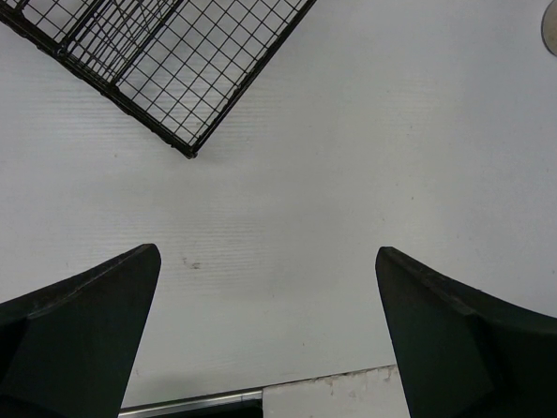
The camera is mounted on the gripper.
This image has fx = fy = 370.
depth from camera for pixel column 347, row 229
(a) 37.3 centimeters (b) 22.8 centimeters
a
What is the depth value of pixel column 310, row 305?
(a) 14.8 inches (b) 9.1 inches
a
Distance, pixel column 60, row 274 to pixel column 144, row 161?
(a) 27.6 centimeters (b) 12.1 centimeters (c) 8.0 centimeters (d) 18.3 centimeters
b
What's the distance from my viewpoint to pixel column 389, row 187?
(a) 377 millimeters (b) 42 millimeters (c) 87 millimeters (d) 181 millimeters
a
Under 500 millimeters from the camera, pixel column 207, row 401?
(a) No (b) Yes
b
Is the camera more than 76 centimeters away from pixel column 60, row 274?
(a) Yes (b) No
b
